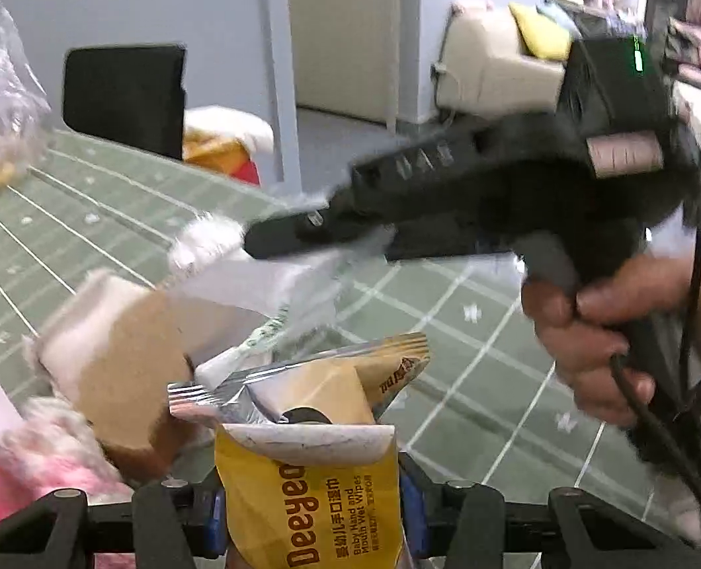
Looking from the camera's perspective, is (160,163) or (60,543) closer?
(60,543)

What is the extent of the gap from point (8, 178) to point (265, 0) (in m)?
1.054

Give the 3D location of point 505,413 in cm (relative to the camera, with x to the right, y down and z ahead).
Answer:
(9.2, 7.4, 27.4)

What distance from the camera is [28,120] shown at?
21.72 inches

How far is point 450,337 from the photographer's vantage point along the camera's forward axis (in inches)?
12.68

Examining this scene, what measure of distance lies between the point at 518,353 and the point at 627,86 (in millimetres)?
195

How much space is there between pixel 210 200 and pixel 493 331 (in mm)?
299

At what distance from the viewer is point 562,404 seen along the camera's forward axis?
0.277 meters

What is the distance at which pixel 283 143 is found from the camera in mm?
1643

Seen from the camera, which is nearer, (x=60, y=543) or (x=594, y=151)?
(x=60, y=543)

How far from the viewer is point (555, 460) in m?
0.247

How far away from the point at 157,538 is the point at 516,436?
0.232 metres

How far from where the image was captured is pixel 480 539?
7.4cm

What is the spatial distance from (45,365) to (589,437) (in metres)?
0.344

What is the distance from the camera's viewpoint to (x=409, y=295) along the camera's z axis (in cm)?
35.5

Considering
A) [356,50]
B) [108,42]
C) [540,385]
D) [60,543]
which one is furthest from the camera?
[356,50]

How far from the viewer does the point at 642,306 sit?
6.30 inches

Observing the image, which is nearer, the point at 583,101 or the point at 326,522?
the point at 326,522

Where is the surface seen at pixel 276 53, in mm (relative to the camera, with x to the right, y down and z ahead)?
(-225, -742, 1441)

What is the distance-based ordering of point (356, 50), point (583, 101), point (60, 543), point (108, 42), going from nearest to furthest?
point (60, 543) < point (583, 101) < point (108, 42) < point (356, 50)

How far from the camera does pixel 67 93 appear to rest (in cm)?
79.8

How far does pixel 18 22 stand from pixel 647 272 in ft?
3.805

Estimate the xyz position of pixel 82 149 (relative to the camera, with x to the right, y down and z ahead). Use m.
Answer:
(-0.384, -0.208, 0.627)
